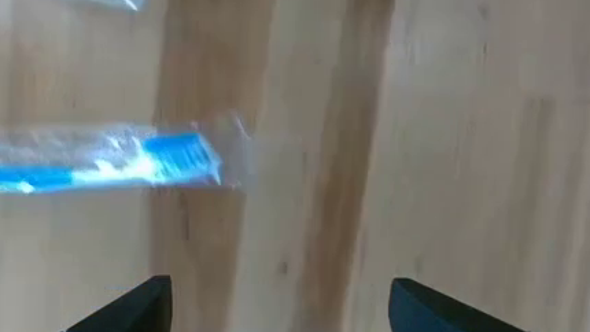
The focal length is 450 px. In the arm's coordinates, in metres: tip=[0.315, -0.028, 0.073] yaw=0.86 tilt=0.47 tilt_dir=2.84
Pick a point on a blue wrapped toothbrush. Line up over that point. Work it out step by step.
Blue wrapped toothbrush: pixel (37, 169)
Spot straight below the gripper: (300, 288)
Offset right in the image ≈ -0.117 m
Offset up in the image ≈ 0.053 m
Image right, in the arm's axes = (cos(yaw), sin(yaw)) = (cos(0.86), sin(0.86)) = (0.652, 0.758)
Image up, in the arm's axes = (-sin(yaw), cos(yaw)) = (-0.758, 0.652)
Move = offset right · image right + offset up · image up = -0.117 · (0.652, 0.758) + 0.053 · (-0.758, 0.652) = (-0.116, -0.054) m
Target = tip + move = (0.315, -0.028) + (-0.116, -0.054) = (0.199, -0.082) m
Length of the move = √((-0.116)² + (-0.054)²) = 0.128 m
Lined up already (within 0.02 m)? 0.128 ≥ 0.02, so no
